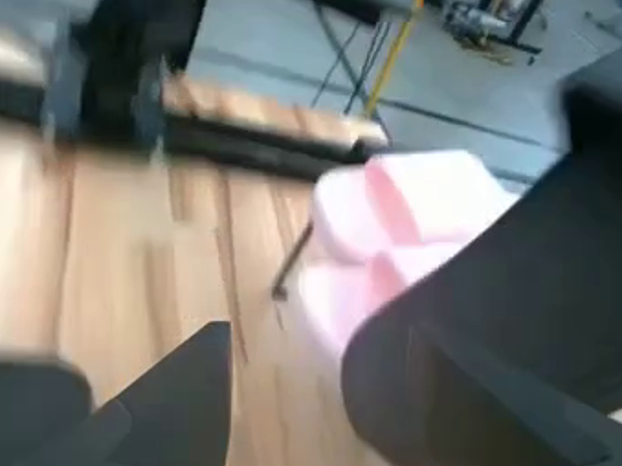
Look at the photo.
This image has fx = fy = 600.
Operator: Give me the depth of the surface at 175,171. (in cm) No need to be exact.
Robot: ~61 centimetres
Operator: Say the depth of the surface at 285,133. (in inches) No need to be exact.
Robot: ~29 inches
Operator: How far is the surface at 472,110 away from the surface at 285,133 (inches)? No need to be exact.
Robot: ~114 inches
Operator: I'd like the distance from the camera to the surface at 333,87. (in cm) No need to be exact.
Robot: ~289 centimetres
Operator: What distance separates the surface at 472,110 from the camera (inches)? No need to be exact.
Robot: ~134 inches
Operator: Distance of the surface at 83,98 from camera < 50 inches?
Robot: Yes
